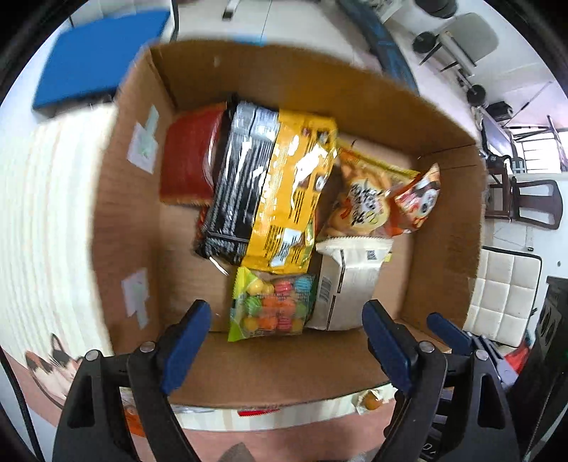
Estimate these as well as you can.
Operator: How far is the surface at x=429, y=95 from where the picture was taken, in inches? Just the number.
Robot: 44.3
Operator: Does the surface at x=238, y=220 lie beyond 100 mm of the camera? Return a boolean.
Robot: True
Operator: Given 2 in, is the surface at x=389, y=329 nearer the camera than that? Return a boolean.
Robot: False
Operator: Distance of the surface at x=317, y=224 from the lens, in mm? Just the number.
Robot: 212
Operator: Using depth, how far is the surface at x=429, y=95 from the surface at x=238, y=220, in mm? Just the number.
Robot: 1870
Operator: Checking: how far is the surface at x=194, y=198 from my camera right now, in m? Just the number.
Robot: 0.174
